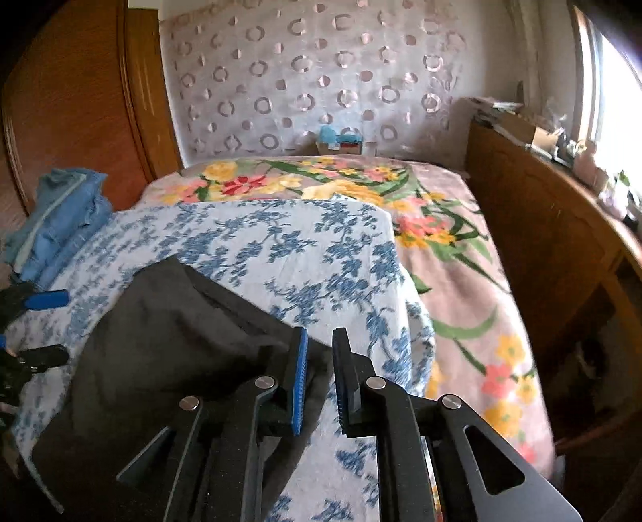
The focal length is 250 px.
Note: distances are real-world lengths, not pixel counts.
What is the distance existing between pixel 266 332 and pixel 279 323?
0.010 meters

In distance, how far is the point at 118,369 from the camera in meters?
0.116

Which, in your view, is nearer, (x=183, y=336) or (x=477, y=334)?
(x=183, y=336)

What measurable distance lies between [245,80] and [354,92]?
793 millimetres

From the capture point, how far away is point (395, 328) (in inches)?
6.24

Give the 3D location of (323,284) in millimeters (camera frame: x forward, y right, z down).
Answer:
(192, 2, 7)

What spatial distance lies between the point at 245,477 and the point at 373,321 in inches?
5.34

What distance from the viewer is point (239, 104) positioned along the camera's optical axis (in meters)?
1.460

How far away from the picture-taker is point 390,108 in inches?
54.59

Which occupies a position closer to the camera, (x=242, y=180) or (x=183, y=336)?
(x=183, y=336)

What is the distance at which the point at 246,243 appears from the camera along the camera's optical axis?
0.237 m

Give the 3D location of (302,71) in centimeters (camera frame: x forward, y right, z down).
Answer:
(127.5, -12.9, -139.3)

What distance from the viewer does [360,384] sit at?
0.074 metres

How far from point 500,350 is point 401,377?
0.401 m

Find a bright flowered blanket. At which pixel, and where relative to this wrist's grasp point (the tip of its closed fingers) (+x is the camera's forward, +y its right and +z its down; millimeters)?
(461, 281), offset (393, 330, -23)

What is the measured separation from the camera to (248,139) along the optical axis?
1665mm

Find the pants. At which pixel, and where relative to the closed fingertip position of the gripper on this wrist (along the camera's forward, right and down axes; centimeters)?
(168, 341), offset (0.8, -10.2, 0.7)

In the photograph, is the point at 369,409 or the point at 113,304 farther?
the point at 113,304

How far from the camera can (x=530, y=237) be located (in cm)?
89.7
